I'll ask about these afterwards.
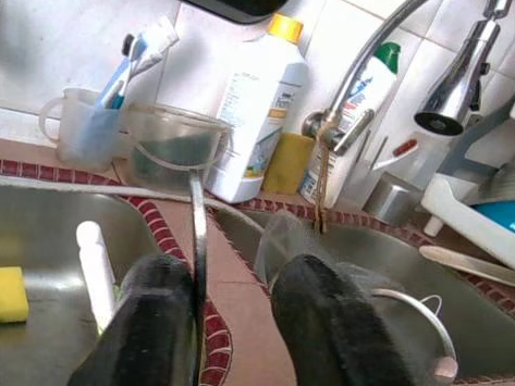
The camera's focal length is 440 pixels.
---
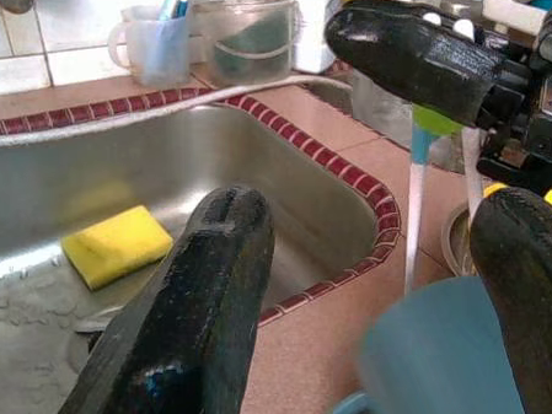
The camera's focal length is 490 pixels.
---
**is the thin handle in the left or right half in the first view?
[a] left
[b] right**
[a] left

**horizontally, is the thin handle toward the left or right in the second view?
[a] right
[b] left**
[a] right

